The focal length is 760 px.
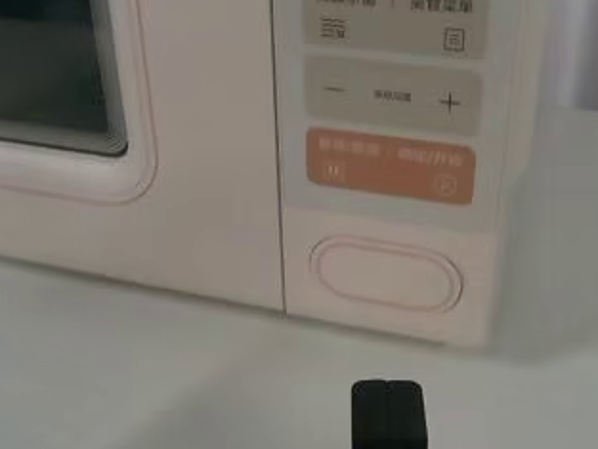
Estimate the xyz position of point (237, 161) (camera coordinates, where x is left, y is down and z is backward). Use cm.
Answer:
(2.2, -2.3, -27.6)

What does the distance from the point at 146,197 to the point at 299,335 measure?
84 mm

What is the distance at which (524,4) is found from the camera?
21.4 centimetres

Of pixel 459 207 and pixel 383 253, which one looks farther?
pixel 383 253

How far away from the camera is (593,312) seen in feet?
1.06

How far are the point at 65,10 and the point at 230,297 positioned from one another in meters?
0.13

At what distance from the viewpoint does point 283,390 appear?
295 millimetres

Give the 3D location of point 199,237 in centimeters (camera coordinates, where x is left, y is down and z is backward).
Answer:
(3.9, 0.5, -30.4)

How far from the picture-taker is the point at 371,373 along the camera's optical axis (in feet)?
0.99

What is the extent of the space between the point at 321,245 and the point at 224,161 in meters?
0.05

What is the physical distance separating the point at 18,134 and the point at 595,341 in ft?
0.83

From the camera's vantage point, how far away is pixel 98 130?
29.8 cm

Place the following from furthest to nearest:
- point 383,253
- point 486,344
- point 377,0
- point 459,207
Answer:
point 486,344 → point 383,253 → point 459,207 → point 377,0

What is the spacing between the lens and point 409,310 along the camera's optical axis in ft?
0.94

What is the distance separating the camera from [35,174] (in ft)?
1.03

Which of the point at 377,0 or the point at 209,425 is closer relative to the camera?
the point at 377,0

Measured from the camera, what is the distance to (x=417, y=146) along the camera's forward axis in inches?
9.79
